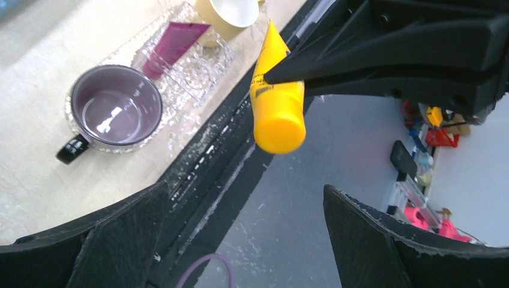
> How far left/right must the TCP travel to sit in line with the yellow mug at (230, 15) in inches?
1.3 inches to the left, more or less.
> How far left/right must the TCP travel to sit in line with the yellow-orange tube in inches?
0.7 inches to the right, more or less.
> How far left/right must the TCP travel to sit in line with the purple mug at (115, 96) in inches?
7.2 inches to the left, more or less.
> Estimate how far from the lens the yellow-orange tube is. Report lengths in inches.
The yellow-orange tube sits about 5.7 inches away.
